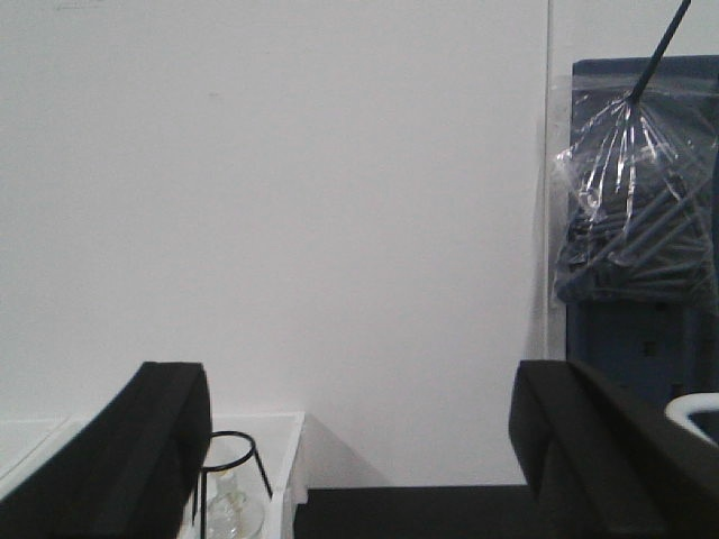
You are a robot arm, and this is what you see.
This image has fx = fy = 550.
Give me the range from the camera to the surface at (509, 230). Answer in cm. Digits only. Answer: 71.4
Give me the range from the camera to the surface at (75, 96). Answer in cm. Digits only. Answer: 69.2
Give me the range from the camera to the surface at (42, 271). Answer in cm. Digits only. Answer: 72.8
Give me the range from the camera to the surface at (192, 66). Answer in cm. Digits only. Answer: 68.8
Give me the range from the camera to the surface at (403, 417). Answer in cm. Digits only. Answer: 75.4
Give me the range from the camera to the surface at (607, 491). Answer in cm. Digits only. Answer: 7.8
